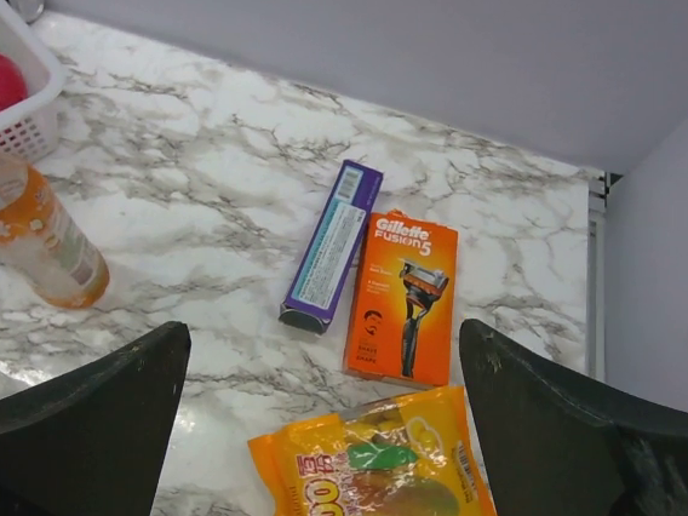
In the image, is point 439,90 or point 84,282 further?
point 439,90

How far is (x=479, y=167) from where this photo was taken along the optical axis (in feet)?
2.00

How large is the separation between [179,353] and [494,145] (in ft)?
1.90

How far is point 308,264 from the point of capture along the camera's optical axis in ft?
1.54

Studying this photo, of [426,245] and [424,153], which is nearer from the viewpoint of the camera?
[426,245]

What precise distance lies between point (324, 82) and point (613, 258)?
17.03 inches

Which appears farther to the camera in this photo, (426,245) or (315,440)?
(426,245)

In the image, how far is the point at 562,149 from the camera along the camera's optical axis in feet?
2.06

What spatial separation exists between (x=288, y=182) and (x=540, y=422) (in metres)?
0.50

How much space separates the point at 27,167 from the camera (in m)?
0.32

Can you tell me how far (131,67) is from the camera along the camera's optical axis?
0.60 meters

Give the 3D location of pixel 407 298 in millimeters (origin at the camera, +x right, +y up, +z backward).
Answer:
(65, -42, -490)

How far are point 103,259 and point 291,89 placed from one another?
321 mm

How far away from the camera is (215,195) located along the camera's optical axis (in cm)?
53.6

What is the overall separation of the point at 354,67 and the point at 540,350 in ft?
1.31

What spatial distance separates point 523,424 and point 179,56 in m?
0.65

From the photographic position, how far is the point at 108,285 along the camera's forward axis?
0.47 m

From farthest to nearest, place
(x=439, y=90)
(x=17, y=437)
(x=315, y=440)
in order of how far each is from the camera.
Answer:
(x=439, y=90)
(x=315, y=440)
(x=17, y=437)

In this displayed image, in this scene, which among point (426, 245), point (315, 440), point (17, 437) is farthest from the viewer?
point (426, 245)

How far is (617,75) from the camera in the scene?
51.5cm

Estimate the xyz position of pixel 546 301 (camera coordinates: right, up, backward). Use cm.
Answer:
(23.0, -4.9, -53.8)

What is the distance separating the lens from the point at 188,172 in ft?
1.78

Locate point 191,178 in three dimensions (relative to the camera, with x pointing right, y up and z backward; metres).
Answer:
(-0.173, 0.090, -0.541)
